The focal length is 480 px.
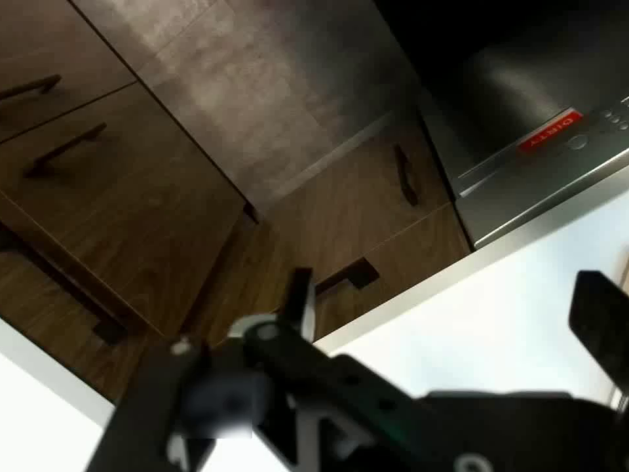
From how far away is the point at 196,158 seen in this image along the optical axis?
1206 mm

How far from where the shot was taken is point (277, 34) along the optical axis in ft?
3.88

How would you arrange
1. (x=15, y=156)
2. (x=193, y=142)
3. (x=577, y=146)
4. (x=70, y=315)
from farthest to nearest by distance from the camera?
(x=193, y=142) → (x=15, y=156) → (x=70, y=315) → (x=577, y=146)

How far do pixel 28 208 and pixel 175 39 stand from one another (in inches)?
26.17

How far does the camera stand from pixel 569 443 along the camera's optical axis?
3.19 inches

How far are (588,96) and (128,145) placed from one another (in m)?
0.84

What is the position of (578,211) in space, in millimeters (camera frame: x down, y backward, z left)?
(-24, -456, -260)

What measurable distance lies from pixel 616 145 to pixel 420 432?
504 mm

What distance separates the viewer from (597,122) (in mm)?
521

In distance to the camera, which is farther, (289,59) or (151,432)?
(289,59)

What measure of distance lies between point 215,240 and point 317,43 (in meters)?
0.54

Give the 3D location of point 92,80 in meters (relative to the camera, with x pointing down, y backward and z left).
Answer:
(-0.322, -1.033, 0.455)

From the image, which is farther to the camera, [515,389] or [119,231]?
[119,231]

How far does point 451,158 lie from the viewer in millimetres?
720

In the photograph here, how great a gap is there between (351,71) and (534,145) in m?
0.72

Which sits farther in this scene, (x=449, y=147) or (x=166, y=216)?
(x=166, y=216)

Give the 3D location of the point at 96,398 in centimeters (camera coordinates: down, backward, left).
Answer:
(20.8, -63.5, 27.6)

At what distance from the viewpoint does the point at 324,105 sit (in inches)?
49.31

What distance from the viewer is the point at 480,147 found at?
0.68m

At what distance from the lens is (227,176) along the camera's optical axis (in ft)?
4.50

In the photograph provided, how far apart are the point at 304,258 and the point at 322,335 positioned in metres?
0.27

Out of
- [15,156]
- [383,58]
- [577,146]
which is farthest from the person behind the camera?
[383,58]

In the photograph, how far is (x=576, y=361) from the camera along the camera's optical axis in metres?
0.52
